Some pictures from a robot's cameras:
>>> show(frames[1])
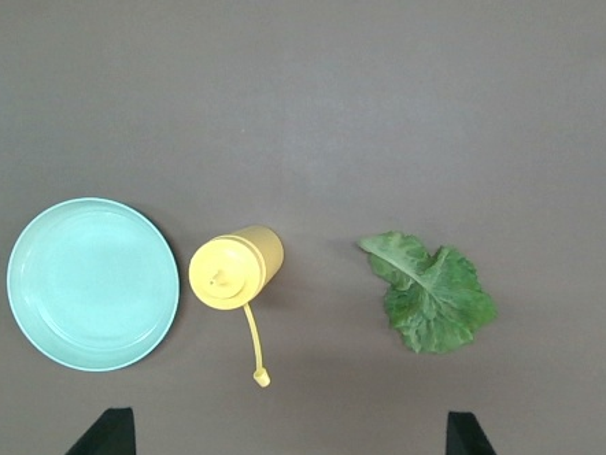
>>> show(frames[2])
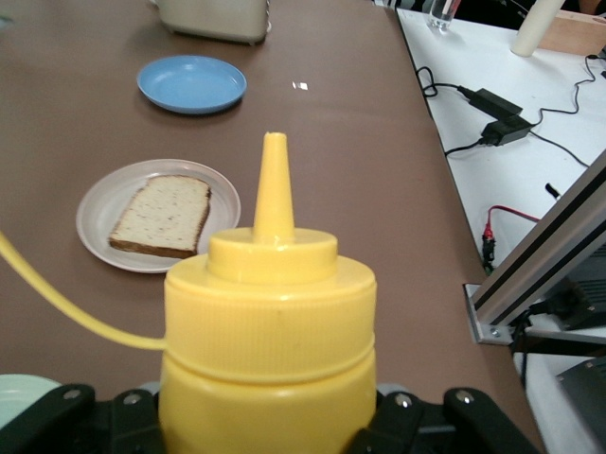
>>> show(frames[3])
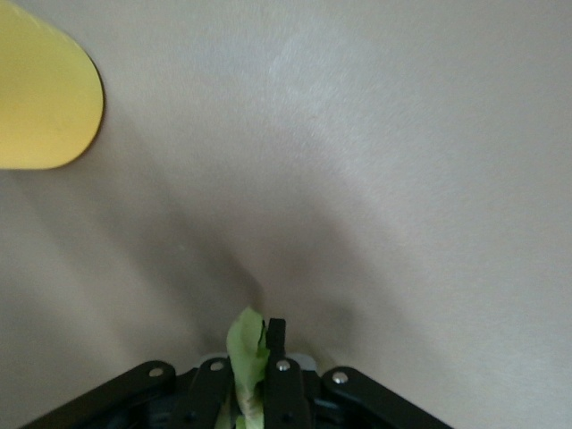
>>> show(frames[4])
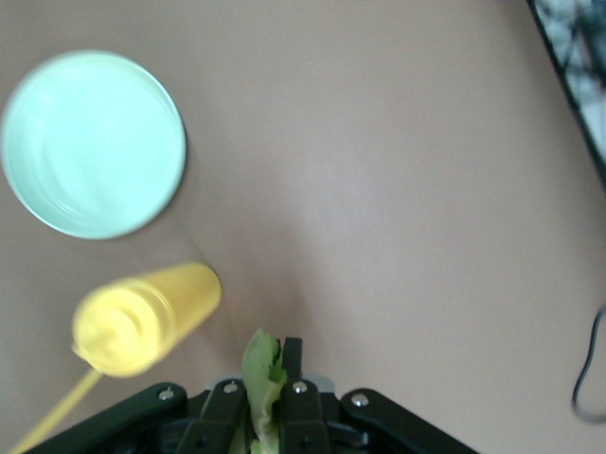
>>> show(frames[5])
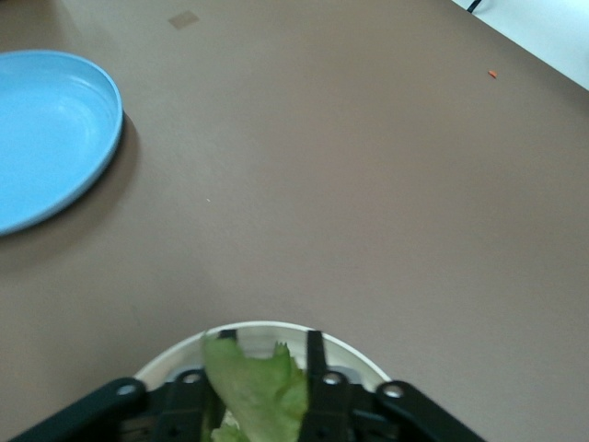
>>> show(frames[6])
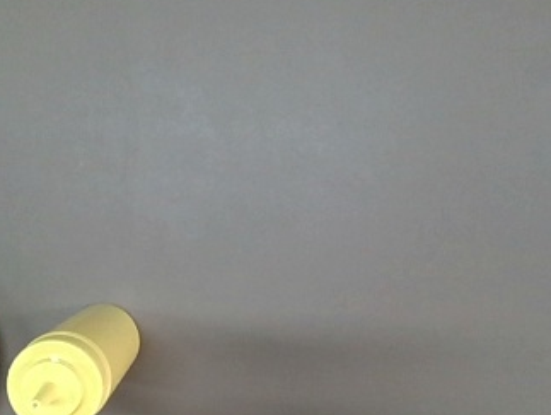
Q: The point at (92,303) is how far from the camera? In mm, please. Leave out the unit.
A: 562
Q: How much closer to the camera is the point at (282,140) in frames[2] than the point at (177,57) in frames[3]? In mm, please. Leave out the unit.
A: 54
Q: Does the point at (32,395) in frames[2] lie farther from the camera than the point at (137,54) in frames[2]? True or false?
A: false
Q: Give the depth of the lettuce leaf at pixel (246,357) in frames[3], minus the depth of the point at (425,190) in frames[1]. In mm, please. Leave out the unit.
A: -474
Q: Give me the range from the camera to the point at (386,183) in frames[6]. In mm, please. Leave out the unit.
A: 582
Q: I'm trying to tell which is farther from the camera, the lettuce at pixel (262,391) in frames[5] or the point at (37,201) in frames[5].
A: point at (37,201) in frames[5]
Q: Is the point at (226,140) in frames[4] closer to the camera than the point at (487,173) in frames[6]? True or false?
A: true
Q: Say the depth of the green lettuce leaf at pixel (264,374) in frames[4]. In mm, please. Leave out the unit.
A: 129
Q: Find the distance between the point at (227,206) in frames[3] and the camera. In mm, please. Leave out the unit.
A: 163
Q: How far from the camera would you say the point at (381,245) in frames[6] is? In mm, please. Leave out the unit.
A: 580
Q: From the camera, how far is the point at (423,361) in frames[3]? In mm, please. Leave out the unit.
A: 171
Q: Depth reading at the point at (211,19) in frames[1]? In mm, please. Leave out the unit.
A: 608
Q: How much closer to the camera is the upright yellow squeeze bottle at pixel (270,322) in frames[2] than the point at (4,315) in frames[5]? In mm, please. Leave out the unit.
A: 167
